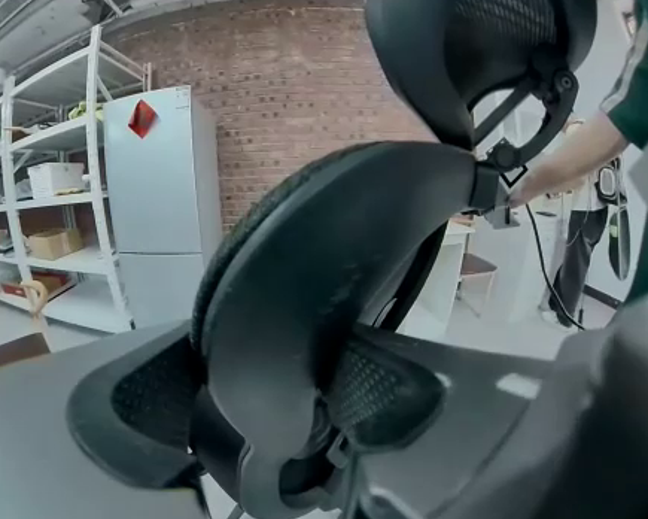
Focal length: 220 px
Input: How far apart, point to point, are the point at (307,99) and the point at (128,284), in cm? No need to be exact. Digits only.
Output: 174
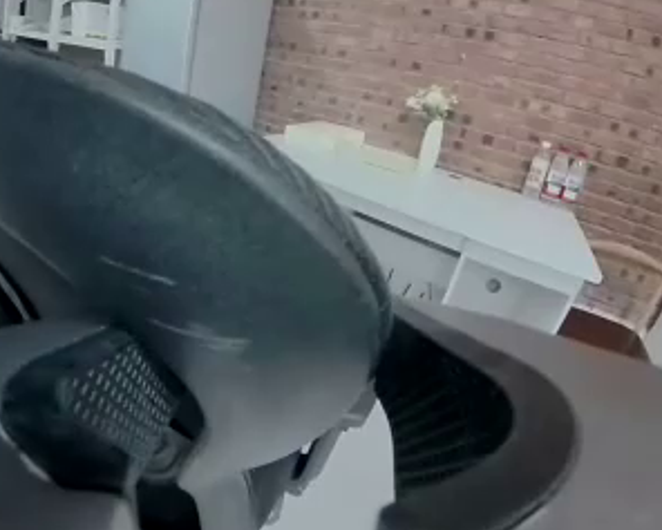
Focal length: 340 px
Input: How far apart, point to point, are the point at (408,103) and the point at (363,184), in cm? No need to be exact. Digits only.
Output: 47
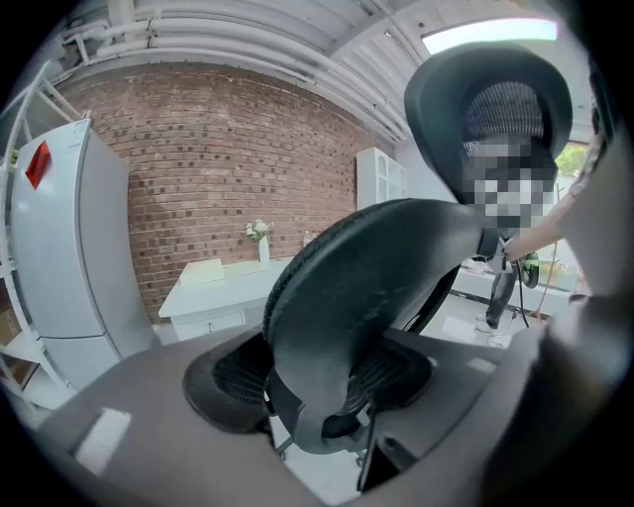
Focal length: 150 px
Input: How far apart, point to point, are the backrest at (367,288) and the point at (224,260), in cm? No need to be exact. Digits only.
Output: 123
